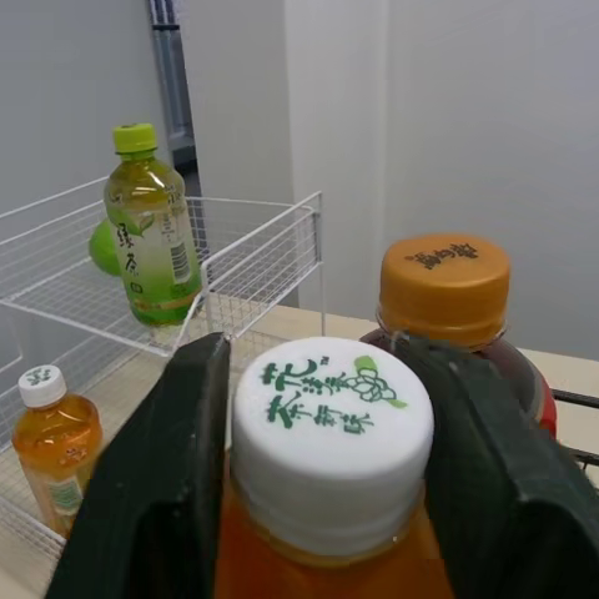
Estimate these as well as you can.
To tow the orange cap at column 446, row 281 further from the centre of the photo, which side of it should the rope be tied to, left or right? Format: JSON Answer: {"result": "right"}
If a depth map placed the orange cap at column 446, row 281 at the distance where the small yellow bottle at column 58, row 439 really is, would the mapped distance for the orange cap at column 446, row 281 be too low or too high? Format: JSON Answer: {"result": "too high"}
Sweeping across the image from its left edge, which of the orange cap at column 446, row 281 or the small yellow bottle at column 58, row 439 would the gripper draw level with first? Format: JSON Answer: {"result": "the small yellow bottle"}
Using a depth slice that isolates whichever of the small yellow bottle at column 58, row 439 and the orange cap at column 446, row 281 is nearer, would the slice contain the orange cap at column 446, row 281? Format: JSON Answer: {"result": "yes"}
